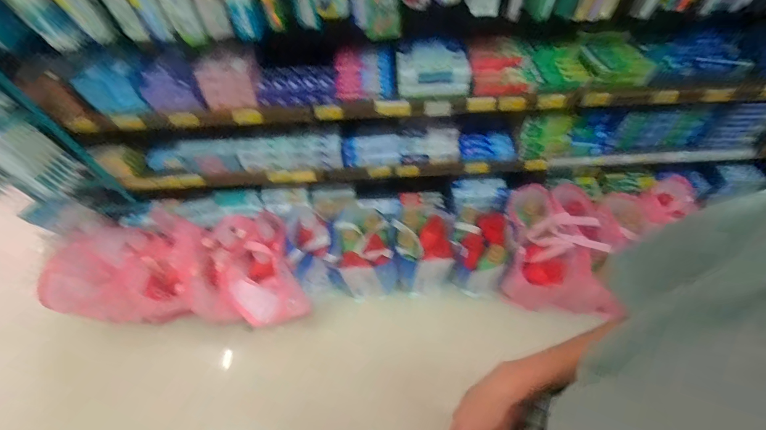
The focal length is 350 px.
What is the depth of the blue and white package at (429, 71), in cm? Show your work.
Edge pixels: (395, 68), (470, 68)
Physical span ≈ 25.1 cm
Apparent span = 470 - 395 = 75 px
Depth = focal length * physical span / apparent span = 350 * 25.1 / 75 = 117.1 cm
